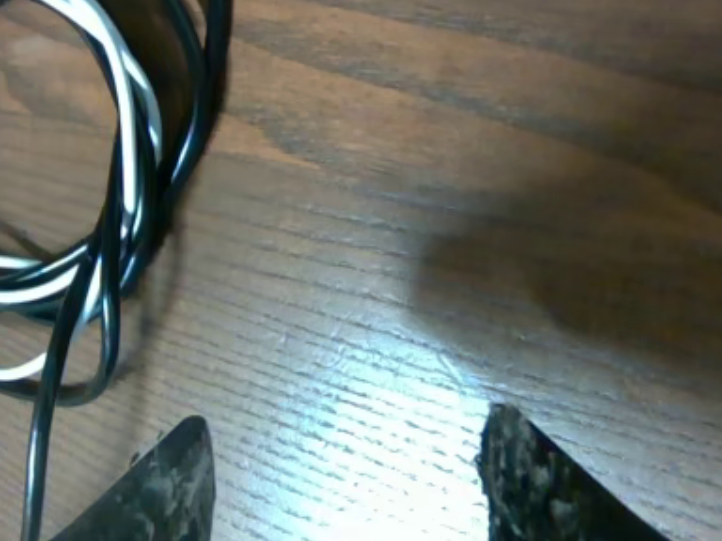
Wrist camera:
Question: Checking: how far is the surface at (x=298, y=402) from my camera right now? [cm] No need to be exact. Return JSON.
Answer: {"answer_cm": 15}

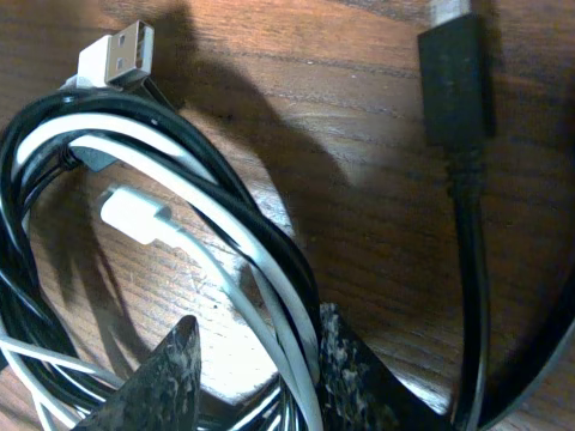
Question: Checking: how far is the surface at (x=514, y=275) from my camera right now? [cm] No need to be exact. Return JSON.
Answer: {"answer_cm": 8}

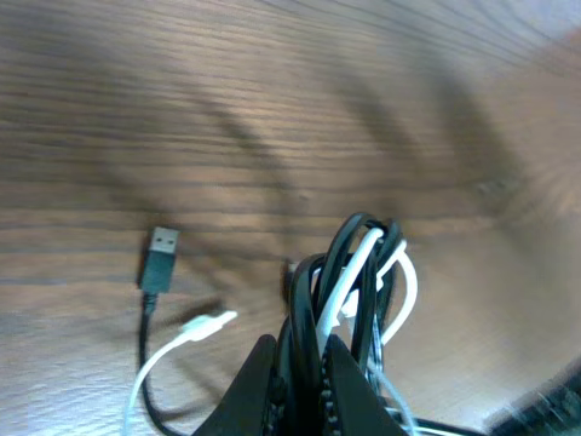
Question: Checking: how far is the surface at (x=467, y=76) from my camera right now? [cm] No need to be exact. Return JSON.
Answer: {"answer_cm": 41}

